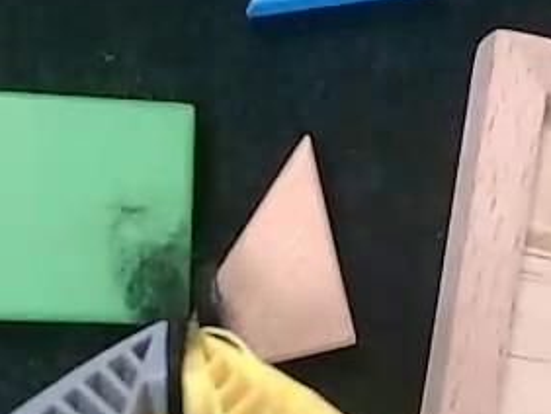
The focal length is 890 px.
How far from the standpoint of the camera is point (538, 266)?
0.495 feet

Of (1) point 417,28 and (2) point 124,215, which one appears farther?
(1) point 417,28

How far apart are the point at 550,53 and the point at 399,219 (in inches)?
1.47

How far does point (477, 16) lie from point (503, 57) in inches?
0.42

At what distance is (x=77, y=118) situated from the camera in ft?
0.444

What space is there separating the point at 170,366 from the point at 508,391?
0.058m

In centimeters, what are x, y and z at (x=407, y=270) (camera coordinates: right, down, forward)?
(2.2, 1.1, 15.0)

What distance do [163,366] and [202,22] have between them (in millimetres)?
61

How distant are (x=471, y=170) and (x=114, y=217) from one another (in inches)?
2.33

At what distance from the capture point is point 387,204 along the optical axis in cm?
15.1

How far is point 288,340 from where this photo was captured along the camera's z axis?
13.8 centimetres

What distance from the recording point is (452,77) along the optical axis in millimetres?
155

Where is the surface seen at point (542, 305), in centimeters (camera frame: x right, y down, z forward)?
(4.4, 1.6, 15.0)

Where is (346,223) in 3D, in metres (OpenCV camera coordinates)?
(0.012, 0.003, 0.149)

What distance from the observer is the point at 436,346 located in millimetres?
146

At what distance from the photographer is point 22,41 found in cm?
14.4

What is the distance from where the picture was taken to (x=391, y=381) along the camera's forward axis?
0.482 ft

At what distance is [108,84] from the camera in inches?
5.74

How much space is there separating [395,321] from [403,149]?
0.029 meters
